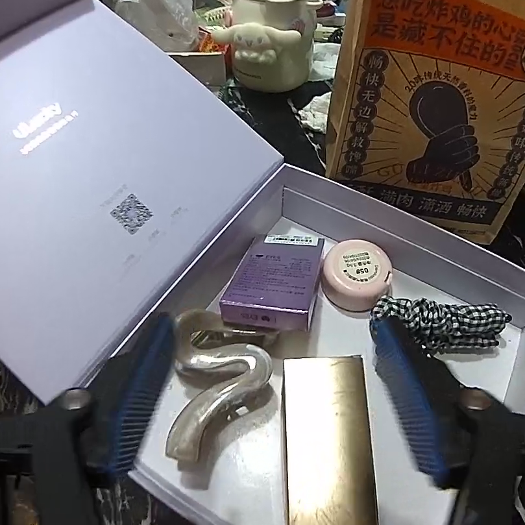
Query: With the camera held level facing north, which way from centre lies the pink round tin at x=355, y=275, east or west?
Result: east
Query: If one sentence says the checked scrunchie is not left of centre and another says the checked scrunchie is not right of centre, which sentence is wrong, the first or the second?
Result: the second
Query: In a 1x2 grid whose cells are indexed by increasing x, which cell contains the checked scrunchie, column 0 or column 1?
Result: column 1
